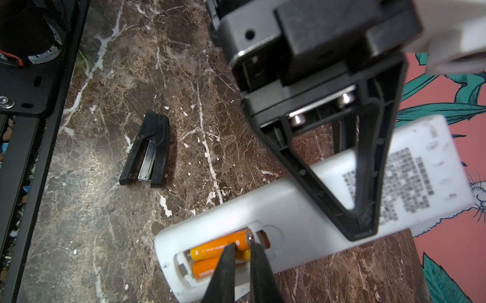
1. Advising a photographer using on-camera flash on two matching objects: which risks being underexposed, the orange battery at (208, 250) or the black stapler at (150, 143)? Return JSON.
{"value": "the black stapler"}
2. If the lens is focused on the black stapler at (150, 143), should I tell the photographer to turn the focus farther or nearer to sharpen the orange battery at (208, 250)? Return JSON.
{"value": "nearer"}
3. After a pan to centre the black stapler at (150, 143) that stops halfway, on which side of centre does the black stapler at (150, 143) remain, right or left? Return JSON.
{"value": "left"}
